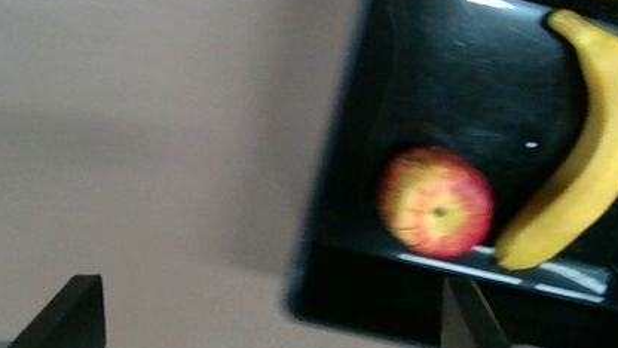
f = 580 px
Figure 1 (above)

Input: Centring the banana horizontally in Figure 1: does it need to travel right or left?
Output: left
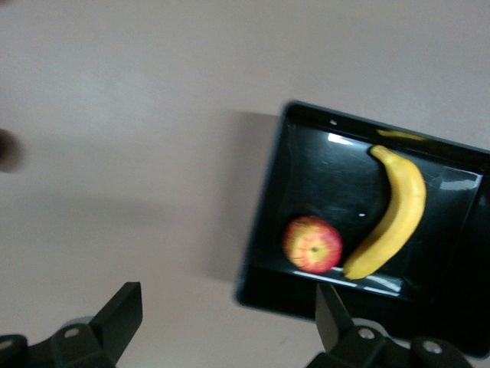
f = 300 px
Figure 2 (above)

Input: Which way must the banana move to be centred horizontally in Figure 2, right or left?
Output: left
